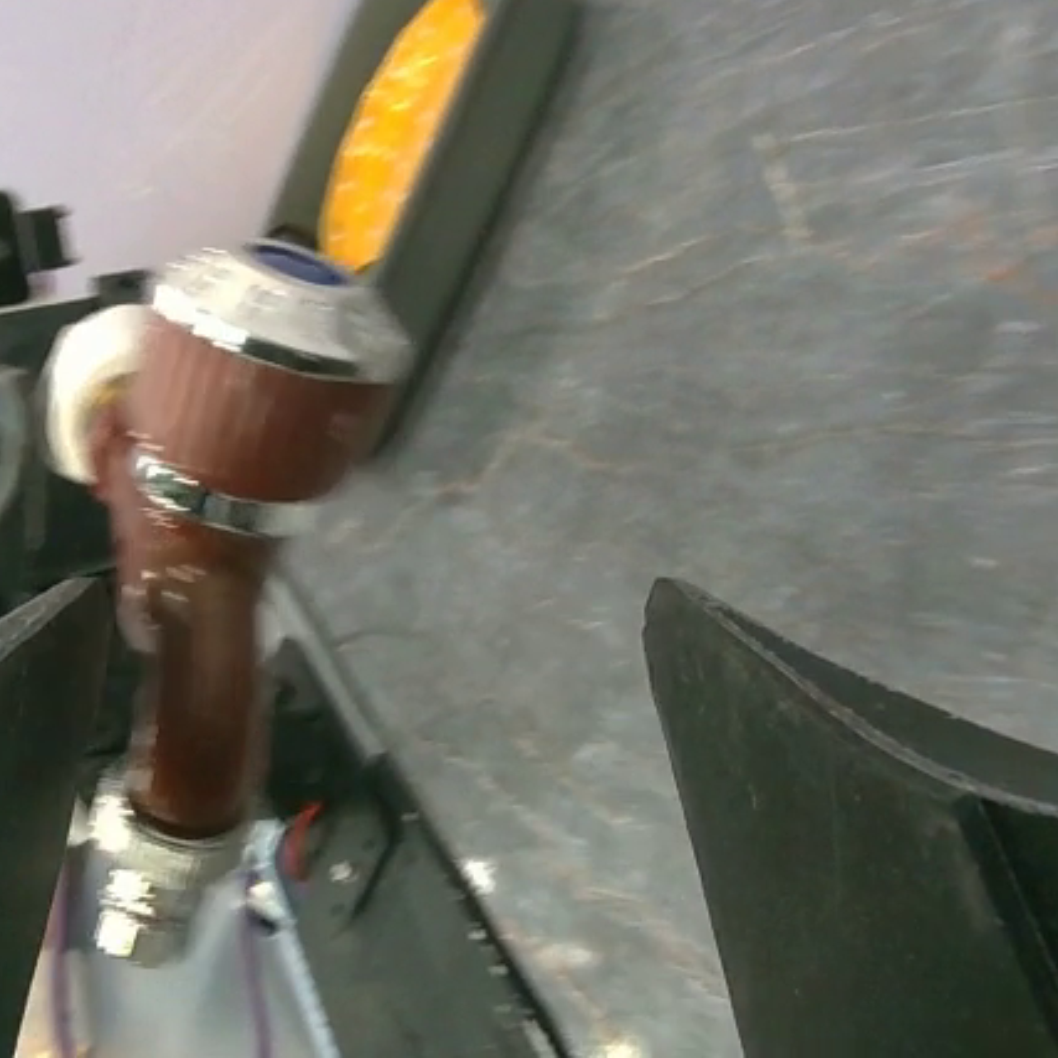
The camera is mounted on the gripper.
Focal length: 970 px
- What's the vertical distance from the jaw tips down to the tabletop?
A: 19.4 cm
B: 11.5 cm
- A
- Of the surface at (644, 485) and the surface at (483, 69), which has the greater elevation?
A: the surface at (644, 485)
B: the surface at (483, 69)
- B
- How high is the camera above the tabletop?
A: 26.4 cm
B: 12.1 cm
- A
